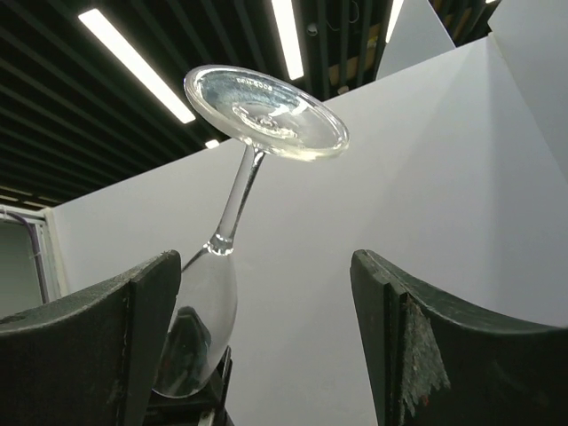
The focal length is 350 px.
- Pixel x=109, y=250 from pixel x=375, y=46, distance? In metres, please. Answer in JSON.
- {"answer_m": 2.677}
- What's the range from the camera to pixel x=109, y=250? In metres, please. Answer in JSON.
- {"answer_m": 0.782}
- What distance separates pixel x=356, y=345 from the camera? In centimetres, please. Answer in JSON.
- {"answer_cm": 64.6}
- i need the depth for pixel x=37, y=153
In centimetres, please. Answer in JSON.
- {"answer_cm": 251.1}
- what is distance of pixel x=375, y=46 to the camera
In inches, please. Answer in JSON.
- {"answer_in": 108.4}
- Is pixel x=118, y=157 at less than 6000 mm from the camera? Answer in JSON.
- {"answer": true}
